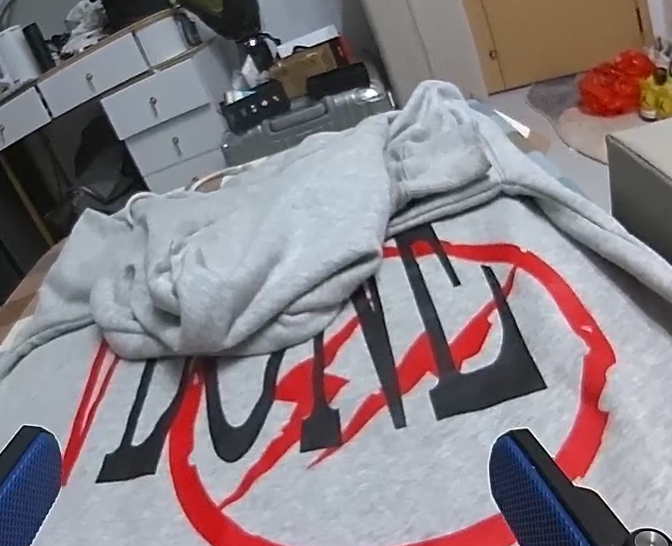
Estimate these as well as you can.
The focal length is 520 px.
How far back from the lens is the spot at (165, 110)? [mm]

1552 mm.

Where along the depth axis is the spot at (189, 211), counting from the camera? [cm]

52.8 cm.

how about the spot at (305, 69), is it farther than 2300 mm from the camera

No.

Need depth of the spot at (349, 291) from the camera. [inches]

14.3 in.

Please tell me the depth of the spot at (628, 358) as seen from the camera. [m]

0.245 m.

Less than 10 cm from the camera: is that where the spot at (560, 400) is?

No.

